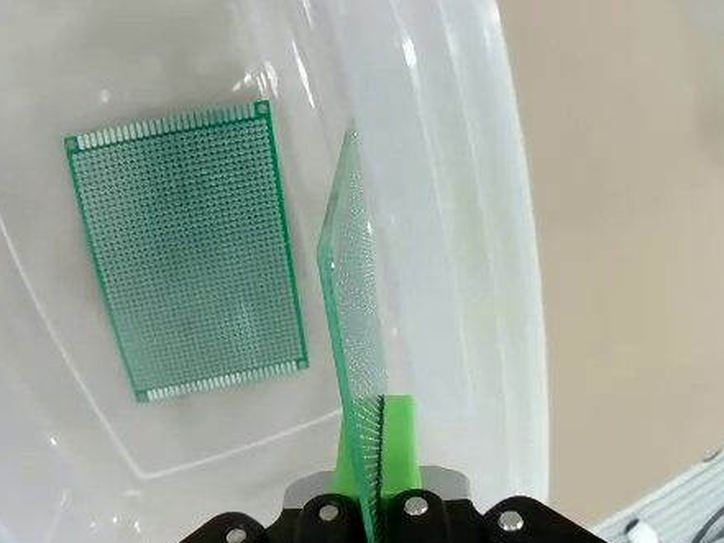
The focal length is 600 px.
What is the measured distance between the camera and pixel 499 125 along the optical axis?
14.6cm

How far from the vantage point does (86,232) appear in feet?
0.727

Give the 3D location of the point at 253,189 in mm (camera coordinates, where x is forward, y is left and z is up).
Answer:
(236, 44, 33)

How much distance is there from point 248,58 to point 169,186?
0.194 ft

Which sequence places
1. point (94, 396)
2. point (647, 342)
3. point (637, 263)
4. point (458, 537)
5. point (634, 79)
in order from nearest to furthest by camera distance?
point (458, 537), point (94, 396), point (634, 79), point (637, 263), point (647, 342)

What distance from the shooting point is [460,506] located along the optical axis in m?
0.109

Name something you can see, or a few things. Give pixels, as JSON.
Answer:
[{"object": "held PCB", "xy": [358, 328]}]

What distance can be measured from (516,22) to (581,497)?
317mm

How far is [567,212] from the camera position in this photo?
0.289 meters

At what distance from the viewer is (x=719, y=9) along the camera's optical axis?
0.274 m

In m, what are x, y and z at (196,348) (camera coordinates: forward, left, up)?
(0.255, 0.073, -0.034)

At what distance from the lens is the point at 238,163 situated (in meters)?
0.231

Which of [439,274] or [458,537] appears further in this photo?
[439,274]

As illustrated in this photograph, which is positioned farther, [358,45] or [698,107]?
[698,107]

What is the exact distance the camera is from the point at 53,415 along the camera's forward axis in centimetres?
24.5

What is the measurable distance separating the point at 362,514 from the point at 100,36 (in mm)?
189

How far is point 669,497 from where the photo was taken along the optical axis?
66.2cm

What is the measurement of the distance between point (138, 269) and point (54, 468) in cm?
11.6
